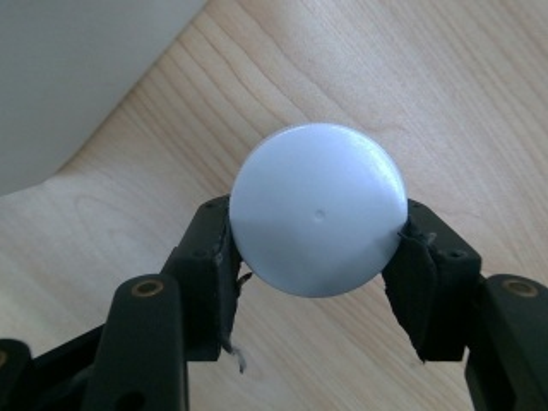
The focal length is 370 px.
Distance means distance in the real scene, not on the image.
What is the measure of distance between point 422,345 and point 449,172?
108mm

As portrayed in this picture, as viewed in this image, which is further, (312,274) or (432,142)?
(432,142)

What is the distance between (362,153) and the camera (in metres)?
0.084

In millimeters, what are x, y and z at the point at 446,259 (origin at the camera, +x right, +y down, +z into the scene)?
(33, 10, 71)

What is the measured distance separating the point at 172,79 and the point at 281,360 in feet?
0.460

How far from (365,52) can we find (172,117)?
0.085 meters

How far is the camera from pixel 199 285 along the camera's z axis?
74mm

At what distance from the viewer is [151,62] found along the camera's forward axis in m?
0.148

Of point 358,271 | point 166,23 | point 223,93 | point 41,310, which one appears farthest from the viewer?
point 41,310

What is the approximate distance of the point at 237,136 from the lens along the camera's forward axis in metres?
0.160

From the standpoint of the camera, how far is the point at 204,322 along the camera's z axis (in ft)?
0.248

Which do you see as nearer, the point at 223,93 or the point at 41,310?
the point at 223,93

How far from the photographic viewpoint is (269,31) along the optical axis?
0.151m

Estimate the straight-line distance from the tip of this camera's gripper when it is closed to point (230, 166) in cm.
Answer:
6.3

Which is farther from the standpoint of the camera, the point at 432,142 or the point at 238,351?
the point at 238,351

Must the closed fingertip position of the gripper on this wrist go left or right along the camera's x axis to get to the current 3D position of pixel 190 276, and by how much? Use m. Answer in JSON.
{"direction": "left", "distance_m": 0.027}

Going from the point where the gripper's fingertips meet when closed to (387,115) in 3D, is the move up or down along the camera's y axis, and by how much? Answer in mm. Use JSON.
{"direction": "up", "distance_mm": 45}

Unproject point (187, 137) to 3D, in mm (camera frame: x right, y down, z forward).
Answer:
(-37, -29, 160)

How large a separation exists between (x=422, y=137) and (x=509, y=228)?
0.060 m

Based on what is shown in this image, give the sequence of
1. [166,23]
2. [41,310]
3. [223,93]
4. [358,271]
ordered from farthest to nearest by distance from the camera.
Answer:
[41,310]
[223,93]
[166,23]
[358,271]

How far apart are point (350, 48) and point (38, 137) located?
11.9 cm

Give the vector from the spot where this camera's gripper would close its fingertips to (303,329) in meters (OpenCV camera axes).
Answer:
(0.004, 0.054, 0.068)

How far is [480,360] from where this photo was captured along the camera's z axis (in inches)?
2.68

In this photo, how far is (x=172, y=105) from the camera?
0.157 meters

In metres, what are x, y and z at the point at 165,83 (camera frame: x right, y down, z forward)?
(-0.045, -0.051, 0.155)

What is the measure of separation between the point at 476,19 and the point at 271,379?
0.187m

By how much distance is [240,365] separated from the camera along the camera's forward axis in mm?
183
